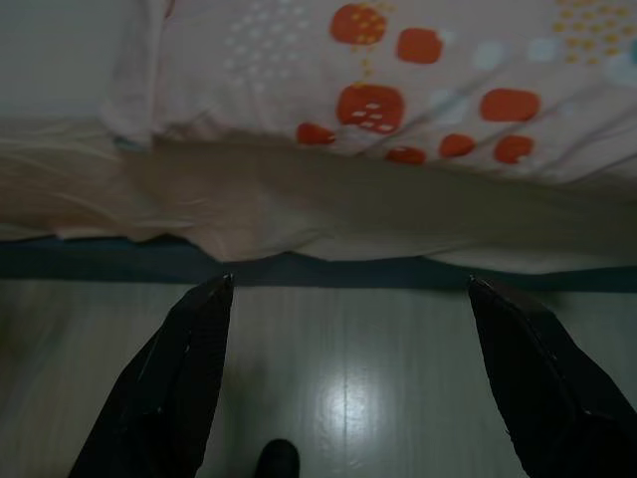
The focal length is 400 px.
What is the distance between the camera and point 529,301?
90mm

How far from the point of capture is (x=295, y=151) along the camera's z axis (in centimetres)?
34.5

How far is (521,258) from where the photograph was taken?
1.730ft

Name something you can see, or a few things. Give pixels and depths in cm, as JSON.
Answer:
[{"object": "pillow", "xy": [397, 70], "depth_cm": 28.4}]

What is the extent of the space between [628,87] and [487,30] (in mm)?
108

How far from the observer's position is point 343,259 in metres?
0.560

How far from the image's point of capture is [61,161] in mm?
406

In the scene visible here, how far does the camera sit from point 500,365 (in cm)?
9.3

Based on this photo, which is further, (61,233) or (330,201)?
(61,233)

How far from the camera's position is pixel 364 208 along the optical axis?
0.448 metres

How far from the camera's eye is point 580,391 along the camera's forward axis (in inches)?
2.67

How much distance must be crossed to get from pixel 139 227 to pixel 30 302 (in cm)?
47.7

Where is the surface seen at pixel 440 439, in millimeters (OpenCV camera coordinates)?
(209, 347, 669)

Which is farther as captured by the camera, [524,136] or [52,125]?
[52,125]

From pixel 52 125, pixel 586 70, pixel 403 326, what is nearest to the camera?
pixel 586 70

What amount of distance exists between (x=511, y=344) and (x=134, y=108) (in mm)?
316

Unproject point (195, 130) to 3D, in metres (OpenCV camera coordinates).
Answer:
(-0.093, -0.078, 0.315)

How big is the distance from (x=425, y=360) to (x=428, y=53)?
0.579 meters
